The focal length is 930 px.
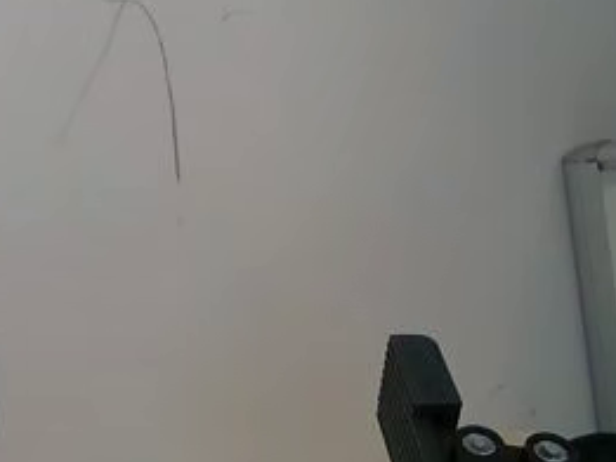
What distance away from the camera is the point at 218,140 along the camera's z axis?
584 millimetres

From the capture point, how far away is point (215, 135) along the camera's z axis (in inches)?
23.00

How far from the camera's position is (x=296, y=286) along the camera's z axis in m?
0.640

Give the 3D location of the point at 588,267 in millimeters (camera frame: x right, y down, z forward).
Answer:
(248, 34, 886)

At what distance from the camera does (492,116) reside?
80.0 centimetres

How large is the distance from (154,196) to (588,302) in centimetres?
50.3

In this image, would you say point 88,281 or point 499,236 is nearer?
point 88,281

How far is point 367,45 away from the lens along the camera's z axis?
683mm

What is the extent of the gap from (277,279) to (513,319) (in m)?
0.299

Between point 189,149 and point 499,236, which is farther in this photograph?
point 499,236

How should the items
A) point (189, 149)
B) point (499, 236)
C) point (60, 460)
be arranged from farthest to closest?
1. point (499, 236)
2. point (189, 149)
3. point (60, 460)

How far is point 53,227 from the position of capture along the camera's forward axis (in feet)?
1.633

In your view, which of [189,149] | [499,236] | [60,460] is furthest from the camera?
[499,236]

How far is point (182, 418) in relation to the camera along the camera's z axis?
1.874 feet

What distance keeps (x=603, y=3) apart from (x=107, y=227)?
0.602 metres

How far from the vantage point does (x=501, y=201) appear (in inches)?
32.19

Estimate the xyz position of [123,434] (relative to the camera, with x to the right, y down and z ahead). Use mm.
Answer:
(-108, 120, 535)

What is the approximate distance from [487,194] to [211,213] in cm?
30.0

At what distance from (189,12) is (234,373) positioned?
228 millimetres

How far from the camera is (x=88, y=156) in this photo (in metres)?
0.515

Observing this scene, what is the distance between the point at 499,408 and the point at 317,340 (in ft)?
0.814

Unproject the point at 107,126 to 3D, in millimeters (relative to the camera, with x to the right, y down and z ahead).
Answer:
(-114, -60, 524)
